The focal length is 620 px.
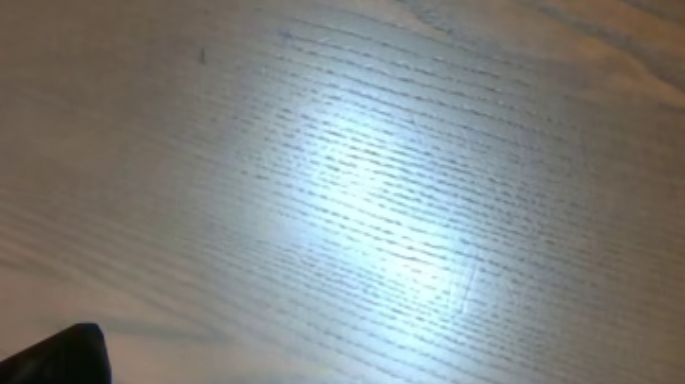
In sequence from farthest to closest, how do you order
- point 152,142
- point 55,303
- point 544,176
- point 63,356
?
point 55,303, point 152,142, point 544,176, point 63,356

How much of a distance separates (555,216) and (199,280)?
0.172m

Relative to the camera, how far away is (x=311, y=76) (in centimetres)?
24.2

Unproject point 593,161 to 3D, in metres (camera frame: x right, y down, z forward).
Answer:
(0.094, -0.011, 0.221)

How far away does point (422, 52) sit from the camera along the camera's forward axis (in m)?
0.223

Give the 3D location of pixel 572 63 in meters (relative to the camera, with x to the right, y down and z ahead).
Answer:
(0.081, -0.045, 0.207)

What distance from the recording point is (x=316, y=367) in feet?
1.026

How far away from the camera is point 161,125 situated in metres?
0.274

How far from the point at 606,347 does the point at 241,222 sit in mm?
169

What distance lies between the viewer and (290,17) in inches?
9.17

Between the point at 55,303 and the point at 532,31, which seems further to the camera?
the point at 55,303

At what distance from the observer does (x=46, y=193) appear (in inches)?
12.39

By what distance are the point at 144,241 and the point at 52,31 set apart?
0.103 m

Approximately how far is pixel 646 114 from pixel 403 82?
0.089 m

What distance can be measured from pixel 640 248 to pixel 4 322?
339mm

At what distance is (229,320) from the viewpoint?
1.036ft

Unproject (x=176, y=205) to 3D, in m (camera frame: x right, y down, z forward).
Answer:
(-0.075, 0.005, 0.293)

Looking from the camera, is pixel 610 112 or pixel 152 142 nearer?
pixel 610 112

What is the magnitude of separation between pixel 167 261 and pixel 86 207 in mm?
47

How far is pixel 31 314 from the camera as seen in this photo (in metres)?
0.360

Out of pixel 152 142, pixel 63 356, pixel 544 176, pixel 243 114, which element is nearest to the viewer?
pixel 63 356

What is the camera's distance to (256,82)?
0.251 metres
